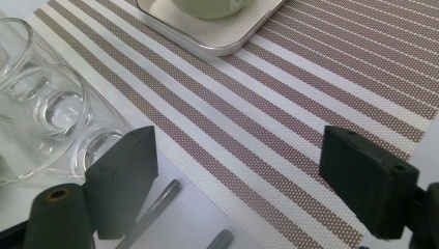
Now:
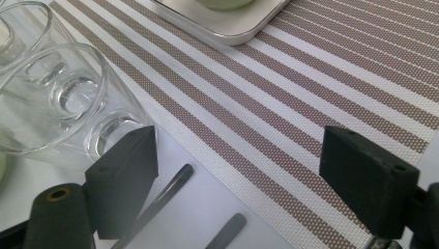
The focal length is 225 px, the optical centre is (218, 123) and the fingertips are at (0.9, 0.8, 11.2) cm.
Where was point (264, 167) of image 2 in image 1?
[251, 182]
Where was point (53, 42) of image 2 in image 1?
[37, 54]
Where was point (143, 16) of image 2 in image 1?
[130, 25]
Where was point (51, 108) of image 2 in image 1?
[36, 124]
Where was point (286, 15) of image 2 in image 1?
[273, 24]
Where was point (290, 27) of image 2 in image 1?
[277, 37]
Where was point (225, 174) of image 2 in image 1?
[212, 190]
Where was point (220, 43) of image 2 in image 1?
[207, 53]
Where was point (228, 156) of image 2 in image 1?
[215, 170]
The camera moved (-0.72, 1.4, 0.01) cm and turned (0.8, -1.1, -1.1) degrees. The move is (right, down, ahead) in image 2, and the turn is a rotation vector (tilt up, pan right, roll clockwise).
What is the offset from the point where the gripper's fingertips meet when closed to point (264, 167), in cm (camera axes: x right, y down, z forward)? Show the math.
In image 1: (251, 182)
Lens distortion: small
With the camera's turn undone = (251, 182) rotated by (-0.8, 1.1, 1.1) degrees = (254, 186)
Disparity in y = 186 - 167 = 19 px
Pixels from centre = 186 - 123 = 63 px
Depth = (focal length * move down - pixels from centre * move ahead) / disparity = (225 * 1.4 - 63 * 0.01) / 19 = (315 - 0.63) / 19 = 314.37 / 19 = 16.5 cm
Right of the camera = (x - centre x) * depth / focal length = (264 - 218) * 16.5 / 225 = 3.4 cm
Down from the camera = (y - centre y) * depth / focal length = (167 - 123) * 16.5 / 225 = 3.2 cm
From the fingertips = (right, down, depth) - fingertips = (3.4, 3.2, 16.5) - (0.9, 0.8, 11.2) = (2.5, 2.4, 5.3) cm
Between the fingers? no
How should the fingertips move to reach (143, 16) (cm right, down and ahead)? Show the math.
In image 1: (130, 25)
Lens distortion: small
With the camera's turn undone = (130, 25) rotated by (-0.8, 1.1, 1.1) degrees = (137, 28)
Disparity in y = 28 - 16 = 12 px
Pixels from centre = 28 - 123 = -95 px
Depth = (focal length * move down - pixels from centre * move ahead) / disparity = (225 * 1.4 - (-95) * 0.01) / 12 = (315 - (-0.95)) / 12 = 315.95 / 12 = 26.3 cm
Right of the camera ≈ -8.8 cm
Down from the camera ≈ -12.7 cm
From the fingertips = (right, down, depth) - fingertips = (-8.8, -12.7, 26.3) - (0.9, 0.8, 11.2) = (-9.7, -13.5, 15.1) cm
Between the fingers? no
